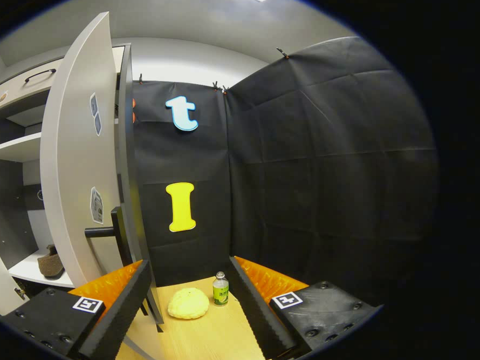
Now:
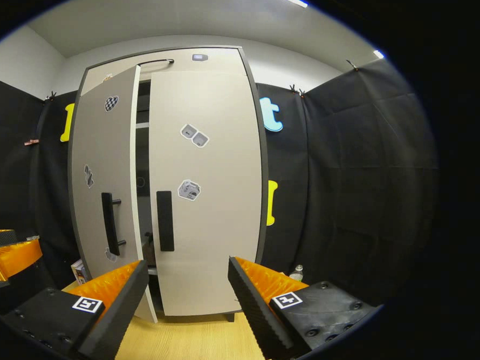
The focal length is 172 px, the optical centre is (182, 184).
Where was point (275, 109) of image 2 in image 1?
[191, 107]
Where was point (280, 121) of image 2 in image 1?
[195, 120]
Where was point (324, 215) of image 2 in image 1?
[251, 213]
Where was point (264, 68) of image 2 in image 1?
[186, 67]
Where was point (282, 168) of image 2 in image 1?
[199, 168]
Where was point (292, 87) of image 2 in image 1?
[214, 84]
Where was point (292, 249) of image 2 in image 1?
[224, 252]
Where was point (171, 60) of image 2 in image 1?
[53, 70]
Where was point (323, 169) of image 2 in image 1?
[245, 165]
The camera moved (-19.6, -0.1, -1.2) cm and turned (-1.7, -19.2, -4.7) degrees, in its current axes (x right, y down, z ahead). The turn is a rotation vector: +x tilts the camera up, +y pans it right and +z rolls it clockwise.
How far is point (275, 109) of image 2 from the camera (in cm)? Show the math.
Match in image 1: (191, 107)
Lens distortion: too large to triangulate
Depth by eye ≈ 96.9 cm
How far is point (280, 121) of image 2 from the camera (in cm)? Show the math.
Match in image 1: (195, 120)
Lens distortion: too large to triangulate
Depth by eye ≈ 97.7 cm
